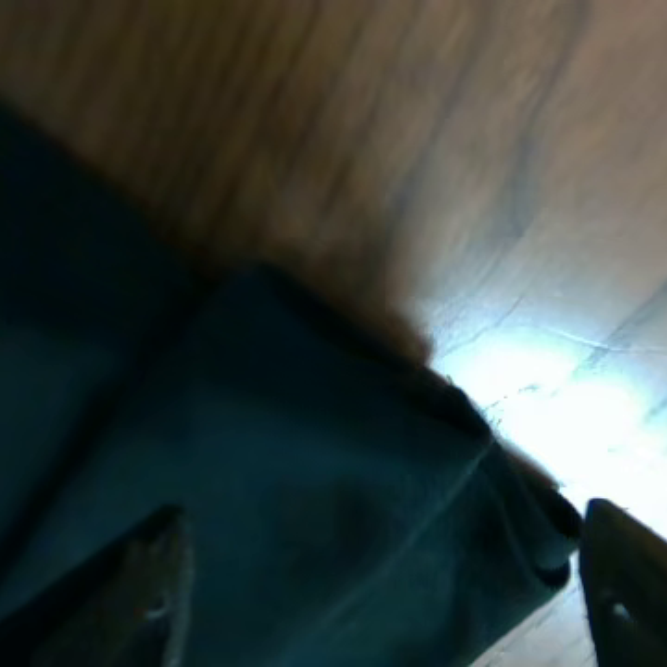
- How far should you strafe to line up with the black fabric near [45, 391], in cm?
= 7.2 left
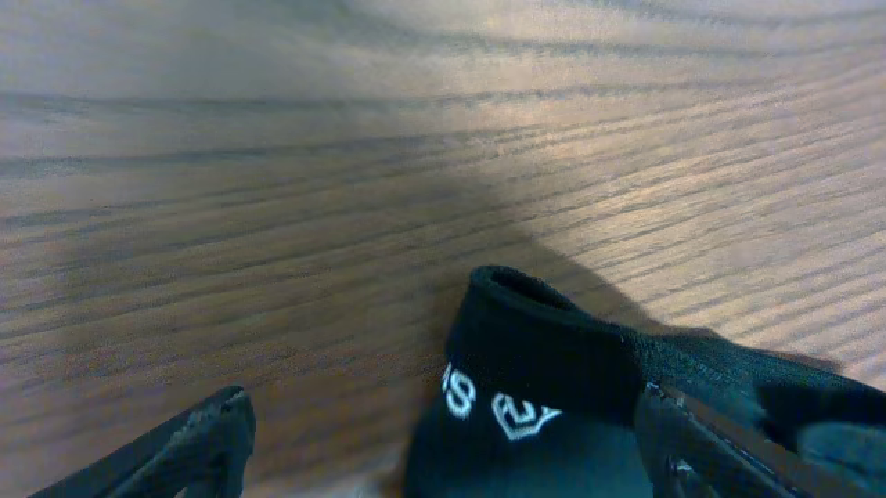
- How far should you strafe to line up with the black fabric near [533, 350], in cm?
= 2.2 right
